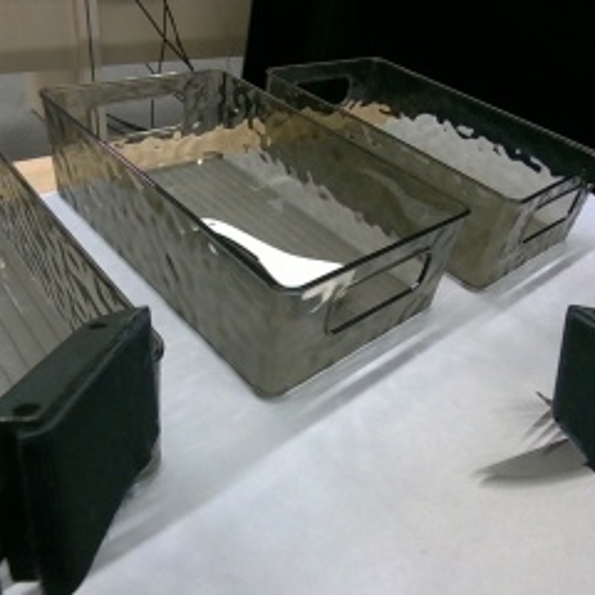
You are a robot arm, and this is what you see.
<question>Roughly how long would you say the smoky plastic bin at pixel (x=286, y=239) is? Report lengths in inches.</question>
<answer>10.7</answer>
